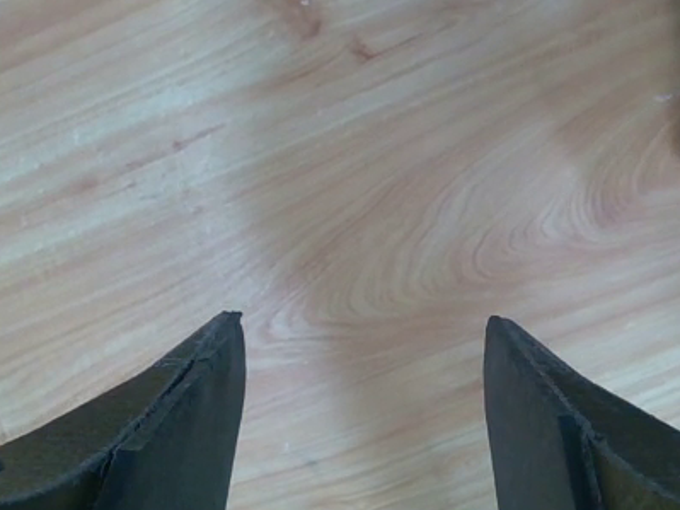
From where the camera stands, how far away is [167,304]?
29.3cm

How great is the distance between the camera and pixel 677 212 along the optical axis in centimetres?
29.1

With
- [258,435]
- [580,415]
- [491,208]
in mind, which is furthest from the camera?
[258,435]

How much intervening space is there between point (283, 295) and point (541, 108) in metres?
0.124

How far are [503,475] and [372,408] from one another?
0.603 ft

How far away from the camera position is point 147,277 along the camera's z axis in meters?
0.290

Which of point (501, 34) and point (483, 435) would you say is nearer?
point (501, 34)

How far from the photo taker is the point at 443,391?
30.8 centimetres

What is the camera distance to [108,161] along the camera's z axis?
278mm

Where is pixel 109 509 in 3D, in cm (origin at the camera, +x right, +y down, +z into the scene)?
(-2.1, 2.4, 7.0)

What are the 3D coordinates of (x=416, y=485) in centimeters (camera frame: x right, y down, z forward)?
(3.3, 9.9, 31.9)

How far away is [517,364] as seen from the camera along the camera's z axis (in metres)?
0.118

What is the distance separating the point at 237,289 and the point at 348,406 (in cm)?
6.8

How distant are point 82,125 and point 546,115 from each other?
0.571 feet

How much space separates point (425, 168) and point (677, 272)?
115 millimetres

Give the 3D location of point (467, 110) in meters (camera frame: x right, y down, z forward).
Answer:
(0.049, -0.055, 0.277)

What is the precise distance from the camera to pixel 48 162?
0.277m

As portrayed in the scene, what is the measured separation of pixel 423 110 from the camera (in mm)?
277

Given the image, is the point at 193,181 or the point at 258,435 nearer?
the point at 193,181

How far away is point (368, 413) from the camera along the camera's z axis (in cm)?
30.9

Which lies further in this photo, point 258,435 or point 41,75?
point 258,435

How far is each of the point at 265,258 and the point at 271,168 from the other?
1.40 inches

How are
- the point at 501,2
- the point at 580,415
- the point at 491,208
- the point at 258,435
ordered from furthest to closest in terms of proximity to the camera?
1. the point at 258,435
2. the point at 491,208
3. the point at 501,2
4. the point at 580,415
